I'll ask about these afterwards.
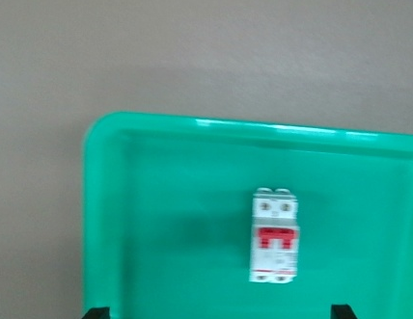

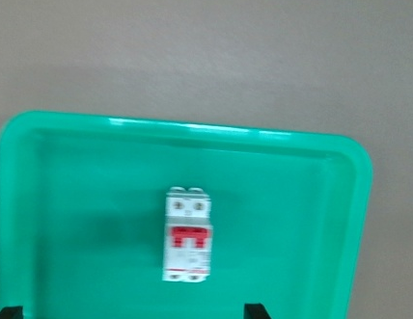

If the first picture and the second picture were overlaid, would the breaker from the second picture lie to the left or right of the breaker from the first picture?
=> Left.
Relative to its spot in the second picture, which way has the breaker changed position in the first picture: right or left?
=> Right.
